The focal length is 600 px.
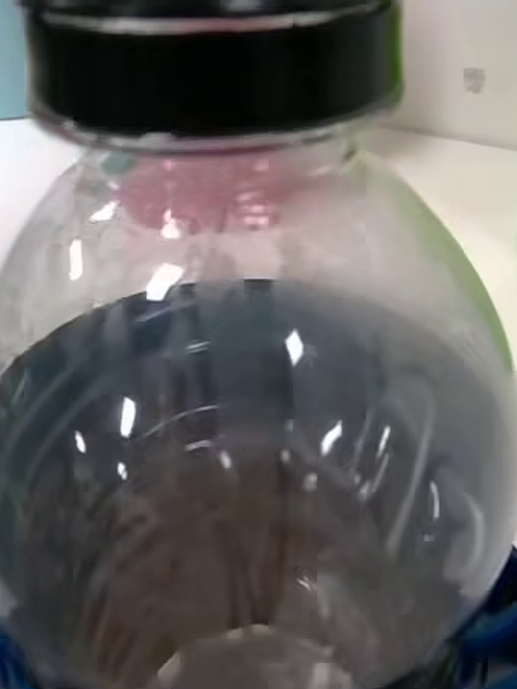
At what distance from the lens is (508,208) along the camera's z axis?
0.39m

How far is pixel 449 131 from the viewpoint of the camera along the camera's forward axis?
1.602 feet

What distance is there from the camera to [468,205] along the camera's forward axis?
392 millimetres

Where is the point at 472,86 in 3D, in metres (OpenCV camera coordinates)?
(0.168, -0.203, 0.460)

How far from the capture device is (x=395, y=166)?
445 millimetres

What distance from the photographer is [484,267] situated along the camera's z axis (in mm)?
331

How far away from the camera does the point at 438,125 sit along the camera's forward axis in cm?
49.1

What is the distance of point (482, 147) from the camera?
475 millimetres

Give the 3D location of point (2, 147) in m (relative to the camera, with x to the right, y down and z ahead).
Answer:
(-0.222, -0.171, 0.500)

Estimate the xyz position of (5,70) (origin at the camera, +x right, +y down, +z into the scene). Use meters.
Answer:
(-0.235, -0.254, 0.528)

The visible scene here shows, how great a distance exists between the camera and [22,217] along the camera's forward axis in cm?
39.0

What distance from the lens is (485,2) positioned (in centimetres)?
42.4
